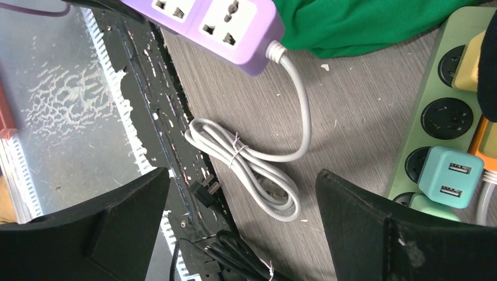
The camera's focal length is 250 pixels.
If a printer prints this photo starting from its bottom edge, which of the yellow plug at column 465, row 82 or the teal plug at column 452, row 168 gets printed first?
the teal plug
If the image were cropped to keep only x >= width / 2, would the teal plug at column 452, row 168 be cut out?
no
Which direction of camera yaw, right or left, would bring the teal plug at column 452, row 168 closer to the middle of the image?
right
